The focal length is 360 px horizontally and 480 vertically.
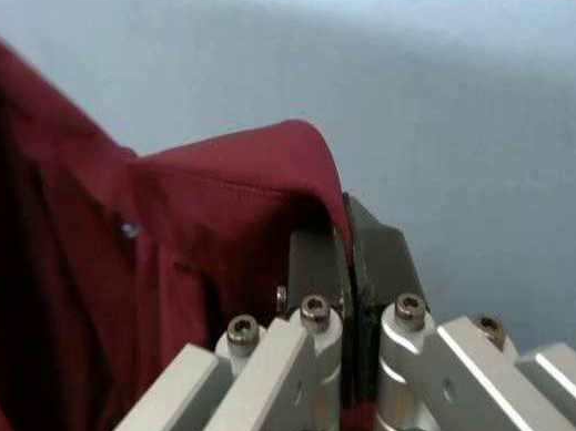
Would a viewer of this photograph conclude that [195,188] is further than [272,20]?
No

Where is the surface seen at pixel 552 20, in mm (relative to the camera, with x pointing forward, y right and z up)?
(394, 298, 165)

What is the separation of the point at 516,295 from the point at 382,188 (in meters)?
0.220

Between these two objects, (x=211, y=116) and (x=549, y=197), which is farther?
(x=211, y=116)

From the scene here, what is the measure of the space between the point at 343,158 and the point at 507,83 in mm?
237

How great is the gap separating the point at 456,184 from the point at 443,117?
0.073 meters

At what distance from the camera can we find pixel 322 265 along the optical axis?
4.22 inches

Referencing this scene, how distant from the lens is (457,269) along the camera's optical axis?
529 mm

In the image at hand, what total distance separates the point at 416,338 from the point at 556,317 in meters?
0.520

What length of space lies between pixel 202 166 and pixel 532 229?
458 millimetres

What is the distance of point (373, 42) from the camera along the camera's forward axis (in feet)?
1.578

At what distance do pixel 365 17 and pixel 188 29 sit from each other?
13.24 inches

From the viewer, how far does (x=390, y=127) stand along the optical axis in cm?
50.9

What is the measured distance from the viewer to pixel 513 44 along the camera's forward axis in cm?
40.2

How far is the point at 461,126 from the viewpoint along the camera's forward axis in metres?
0.453

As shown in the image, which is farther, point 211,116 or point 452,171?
point 211,116

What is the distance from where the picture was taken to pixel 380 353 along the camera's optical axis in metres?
0.092

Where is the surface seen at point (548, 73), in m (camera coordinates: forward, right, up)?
(0.387, 0.289, 0.118)

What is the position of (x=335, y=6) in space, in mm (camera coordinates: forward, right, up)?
(496, 66, 215)

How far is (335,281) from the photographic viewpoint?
0.101 metres

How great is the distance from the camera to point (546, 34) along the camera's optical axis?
0.393 metres

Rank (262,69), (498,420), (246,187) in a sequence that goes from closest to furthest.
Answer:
(498,420) < (246,187) < (262,69)

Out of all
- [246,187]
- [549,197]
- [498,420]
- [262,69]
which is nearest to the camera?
[498,420]
